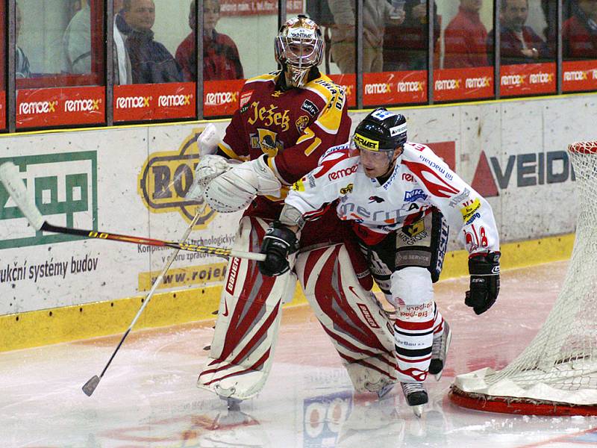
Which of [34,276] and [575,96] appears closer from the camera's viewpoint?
[34,276]

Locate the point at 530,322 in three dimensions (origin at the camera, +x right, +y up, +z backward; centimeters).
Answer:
(122, -52, -1395)

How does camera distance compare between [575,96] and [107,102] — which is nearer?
[107,102]

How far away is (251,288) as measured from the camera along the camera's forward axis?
10.3 m

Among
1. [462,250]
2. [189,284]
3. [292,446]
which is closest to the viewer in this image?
[292,446]

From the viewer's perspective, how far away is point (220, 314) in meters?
10.4

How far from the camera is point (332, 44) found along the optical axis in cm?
1592

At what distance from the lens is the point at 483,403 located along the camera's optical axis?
1016 centimetres

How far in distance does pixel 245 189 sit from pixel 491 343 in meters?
3.17

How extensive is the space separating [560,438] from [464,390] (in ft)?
3.19

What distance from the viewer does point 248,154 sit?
10.7 meters

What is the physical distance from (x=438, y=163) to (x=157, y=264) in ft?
14.2

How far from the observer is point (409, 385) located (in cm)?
993

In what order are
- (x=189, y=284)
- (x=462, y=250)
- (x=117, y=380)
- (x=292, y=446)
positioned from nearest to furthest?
1. (x=292, y=446)
2. (x=117, y=380)
3. (x=189, y=284)
4. (x=462, y=250)

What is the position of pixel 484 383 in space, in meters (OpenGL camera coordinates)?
(0.73, -0.62, -10.37)

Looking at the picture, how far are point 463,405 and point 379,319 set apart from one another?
49 centimetres

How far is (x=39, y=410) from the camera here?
10.5 metres

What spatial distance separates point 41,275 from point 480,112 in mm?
5174

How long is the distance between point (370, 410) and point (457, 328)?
340 cm

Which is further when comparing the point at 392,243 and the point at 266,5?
the point at 266,5

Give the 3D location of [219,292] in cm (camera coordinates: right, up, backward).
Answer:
(-43, -37, -1448)

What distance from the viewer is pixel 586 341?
35.7ft

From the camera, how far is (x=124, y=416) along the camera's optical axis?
10.2 m
